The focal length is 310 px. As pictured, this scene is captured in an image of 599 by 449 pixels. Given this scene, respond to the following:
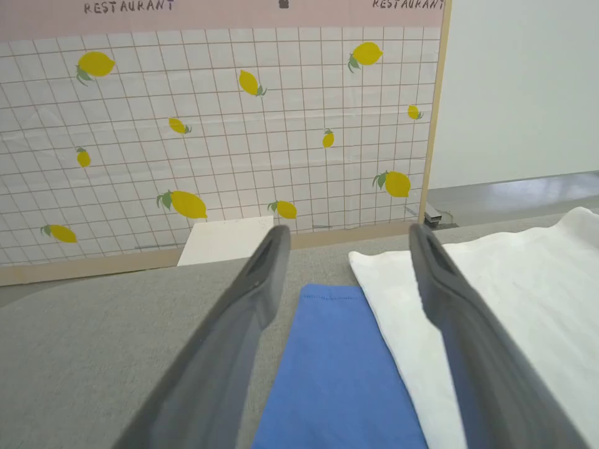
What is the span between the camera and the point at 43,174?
2.627 feet

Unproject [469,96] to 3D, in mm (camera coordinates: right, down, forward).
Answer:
(555, -422, 932)

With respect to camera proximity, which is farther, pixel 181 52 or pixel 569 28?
pixel 569 28

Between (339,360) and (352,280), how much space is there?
0.103m

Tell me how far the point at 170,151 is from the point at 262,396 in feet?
2.299

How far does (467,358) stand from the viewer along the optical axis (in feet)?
0.239

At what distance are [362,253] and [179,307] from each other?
21.5 centimetres

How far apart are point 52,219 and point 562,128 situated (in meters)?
1.677

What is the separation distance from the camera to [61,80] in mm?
691

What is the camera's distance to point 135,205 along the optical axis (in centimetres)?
86.8

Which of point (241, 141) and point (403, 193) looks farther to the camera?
point (403, 193)

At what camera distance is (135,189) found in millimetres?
843

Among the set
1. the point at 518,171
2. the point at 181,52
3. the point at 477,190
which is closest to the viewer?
the point at 181,52

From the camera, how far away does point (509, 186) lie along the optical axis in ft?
4.071

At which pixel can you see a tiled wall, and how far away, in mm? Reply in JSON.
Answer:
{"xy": [125, 124], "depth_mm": 752}

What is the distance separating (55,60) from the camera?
0.670 meters

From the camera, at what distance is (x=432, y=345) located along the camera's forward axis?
0.252 metres

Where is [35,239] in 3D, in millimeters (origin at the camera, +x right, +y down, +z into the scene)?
(-718, 39, 898)

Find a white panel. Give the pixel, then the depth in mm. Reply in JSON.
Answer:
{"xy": [561, 87], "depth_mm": 937}
